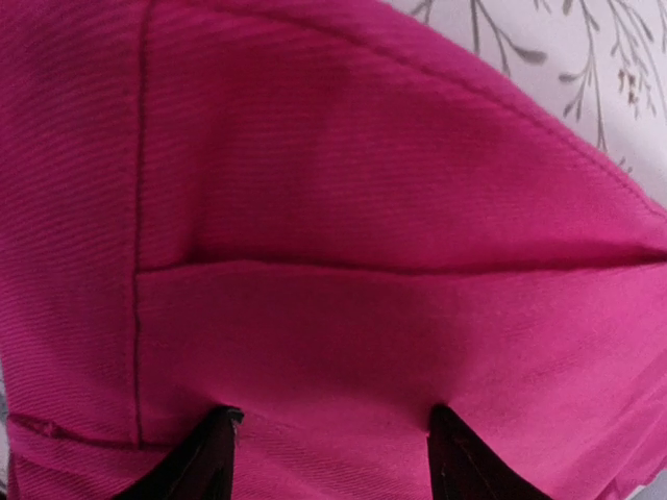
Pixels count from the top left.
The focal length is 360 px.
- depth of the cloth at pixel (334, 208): 7cm
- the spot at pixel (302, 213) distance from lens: 7cm
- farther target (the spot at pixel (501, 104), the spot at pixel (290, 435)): the spot at pixel (290, 435)
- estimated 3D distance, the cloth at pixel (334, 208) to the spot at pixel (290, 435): 7cm
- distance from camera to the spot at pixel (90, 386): 8cm
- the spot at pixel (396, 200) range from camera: 7cm
